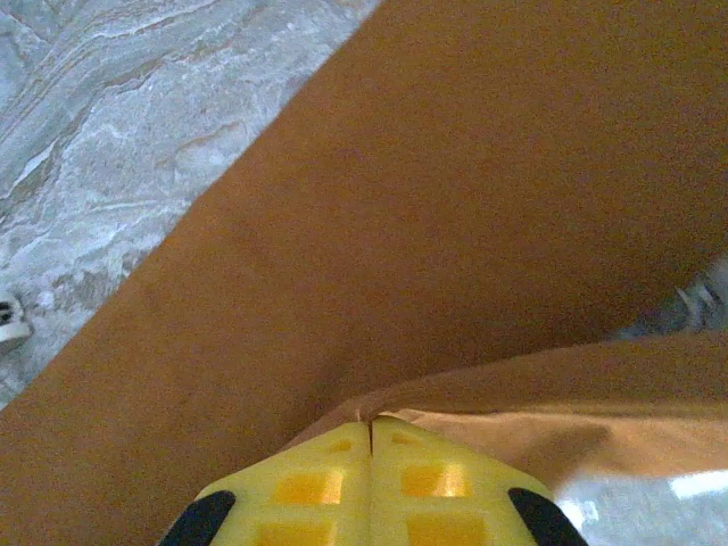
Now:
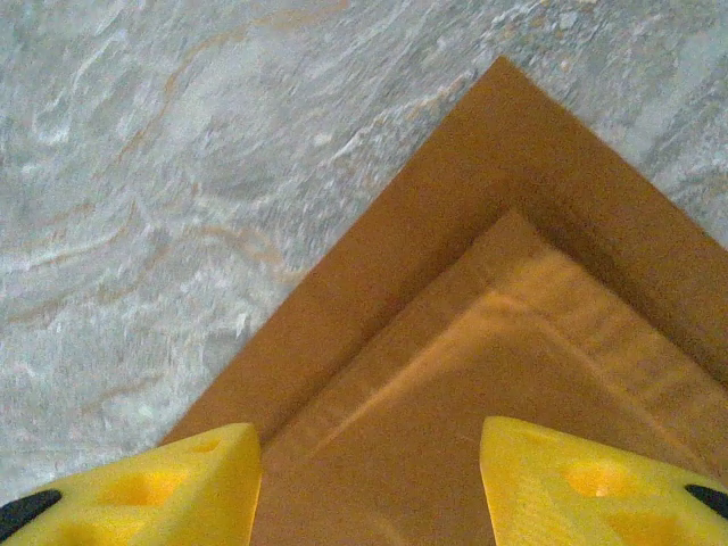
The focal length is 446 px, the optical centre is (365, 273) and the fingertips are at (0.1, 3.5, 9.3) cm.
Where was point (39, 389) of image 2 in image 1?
[118, 148]
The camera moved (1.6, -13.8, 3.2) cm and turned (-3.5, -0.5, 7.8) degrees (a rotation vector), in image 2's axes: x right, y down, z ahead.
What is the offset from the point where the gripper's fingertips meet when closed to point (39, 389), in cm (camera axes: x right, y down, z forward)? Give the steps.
Match in image 1: (118, 148)
Lens distortion: small
Corrected for the turn = (118, 148) rotated by (3.5, 0.5, -7.8) degrees = (102, 154)
Parallax in y = 154 − 389 = -235 px
Pixels from centre = 154 − 273 = -119 px
Depth = (focal length × move down − pixels from centre × move ahead) ÷ parallax = (446 × (-13.8) − (-119) × 3.2) ÷ (-235) = (-6154.8 − (-380.8)) ÷ (-235) = -5774 ÷ (-235) = 24.6 cm
Right of the camera ≈ -18.3 cm
Down from the camera ≈ 6.5 cm
Offset = (right, down, depth) − fingertips = (-18.3, 6.5, 24.6) − (0.1, 3.5, 9.3) = (-18.4, 3.0, 15.3) cm
Between the fingers? no
